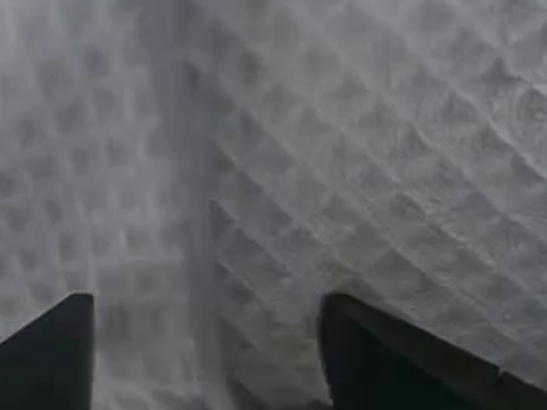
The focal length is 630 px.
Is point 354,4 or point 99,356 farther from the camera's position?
point 99,356

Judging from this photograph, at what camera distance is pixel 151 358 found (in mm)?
111

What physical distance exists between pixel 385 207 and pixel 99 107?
48 millimetres

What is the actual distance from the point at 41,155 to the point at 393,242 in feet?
0.194

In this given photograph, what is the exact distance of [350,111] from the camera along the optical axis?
9.7 cm

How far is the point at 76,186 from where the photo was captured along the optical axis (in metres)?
0.102

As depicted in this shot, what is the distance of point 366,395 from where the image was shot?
0.092m

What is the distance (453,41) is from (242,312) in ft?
0.174

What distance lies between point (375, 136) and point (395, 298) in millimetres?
28

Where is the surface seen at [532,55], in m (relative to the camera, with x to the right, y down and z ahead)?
(0.034, -0.020, 0.093)

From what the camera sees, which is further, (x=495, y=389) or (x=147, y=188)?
(x=147, y=188)

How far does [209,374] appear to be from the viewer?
0.112 meters

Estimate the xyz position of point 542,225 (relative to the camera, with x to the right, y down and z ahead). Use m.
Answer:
(0.039, 0.003, 0.101)

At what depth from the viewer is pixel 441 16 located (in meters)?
0.091

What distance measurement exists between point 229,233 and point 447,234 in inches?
1.32

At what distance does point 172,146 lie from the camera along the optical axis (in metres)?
0.099

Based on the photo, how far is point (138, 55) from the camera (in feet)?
0.309

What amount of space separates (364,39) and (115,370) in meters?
0.071

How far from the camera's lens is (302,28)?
0.305 ft

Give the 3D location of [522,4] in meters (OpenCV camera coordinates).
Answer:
(0.032, -0.026, 0.090)
